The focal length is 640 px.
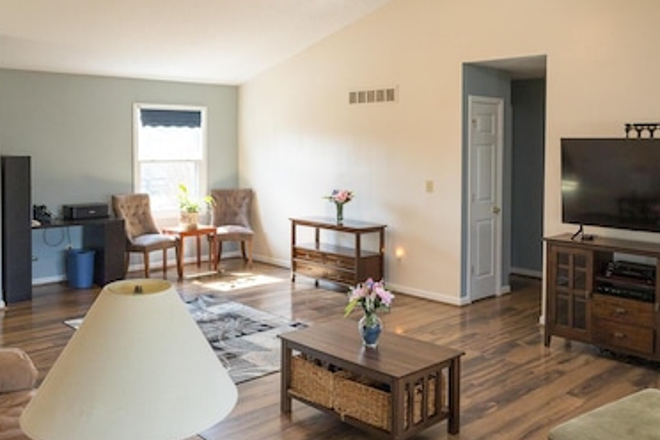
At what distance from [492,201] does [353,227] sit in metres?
1.48

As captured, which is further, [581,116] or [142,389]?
[581,116]

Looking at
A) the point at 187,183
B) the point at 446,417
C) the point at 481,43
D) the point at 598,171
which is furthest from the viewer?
the point at 187,183

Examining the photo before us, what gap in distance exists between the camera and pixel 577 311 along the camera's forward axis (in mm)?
4867

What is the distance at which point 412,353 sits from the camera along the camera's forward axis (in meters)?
3.65

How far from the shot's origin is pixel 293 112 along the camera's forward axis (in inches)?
318

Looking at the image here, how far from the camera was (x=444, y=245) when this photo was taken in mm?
6463

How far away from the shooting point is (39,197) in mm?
7706

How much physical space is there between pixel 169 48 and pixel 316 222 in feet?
8.20

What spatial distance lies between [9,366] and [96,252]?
15.2 ft

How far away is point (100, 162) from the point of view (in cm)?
803

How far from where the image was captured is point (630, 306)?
4.50 meters

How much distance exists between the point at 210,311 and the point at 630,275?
3.75 m

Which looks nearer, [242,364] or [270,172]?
[242,364]

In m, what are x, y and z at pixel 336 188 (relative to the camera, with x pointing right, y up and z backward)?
(0.09, 0.37, -7.60)

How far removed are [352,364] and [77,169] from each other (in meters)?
5.49

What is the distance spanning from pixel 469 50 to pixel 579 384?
3.22 m

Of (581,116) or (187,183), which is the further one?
(187,183)

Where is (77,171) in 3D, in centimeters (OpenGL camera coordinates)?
(-294, 60, -789)

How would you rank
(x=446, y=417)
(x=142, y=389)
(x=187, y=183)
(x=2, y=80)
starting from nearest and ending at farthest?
(x=142, y=389)
(x=446, y=417)
(x=2, y=80)
(x=187, y=183)

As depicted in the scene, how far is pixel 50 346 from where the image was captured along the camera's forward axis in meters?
5.42

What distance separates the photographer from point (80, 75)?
778 centimetres

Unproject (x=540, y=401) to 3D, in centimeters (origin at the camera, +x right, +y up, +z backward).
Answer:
(133, -114, -404)
